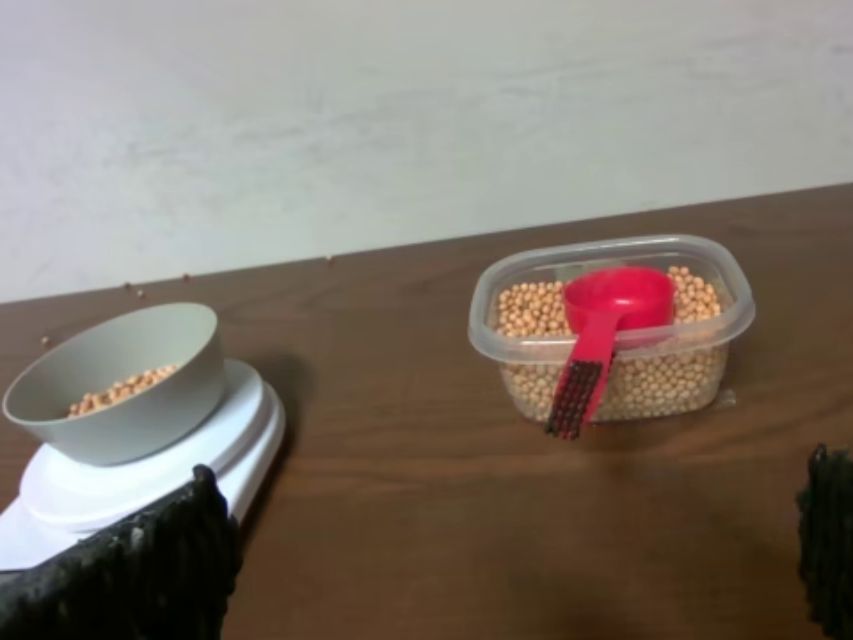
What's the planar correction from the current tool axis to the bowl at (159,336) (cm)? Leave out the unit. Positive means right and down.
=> [-24.0, +10.6]
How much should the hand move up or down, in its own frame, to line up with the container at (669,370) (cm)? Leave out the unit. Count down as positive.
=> +8.6
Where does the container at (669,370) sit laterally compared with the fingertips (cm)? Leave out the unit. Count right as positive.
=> +8.9
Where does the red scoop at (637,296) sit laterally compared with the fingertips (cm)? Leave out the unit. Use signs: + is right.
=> +7.8
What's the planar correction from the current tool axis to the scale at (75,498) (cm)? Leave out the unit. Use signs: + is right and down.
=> [-23.6, +15.0]
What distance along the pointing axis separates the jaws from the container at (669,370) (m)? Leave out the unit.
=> 0.203
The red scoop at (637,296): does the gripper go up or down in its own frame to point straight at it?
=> down
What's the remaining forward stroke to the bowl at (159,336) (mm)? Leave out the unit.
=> 281
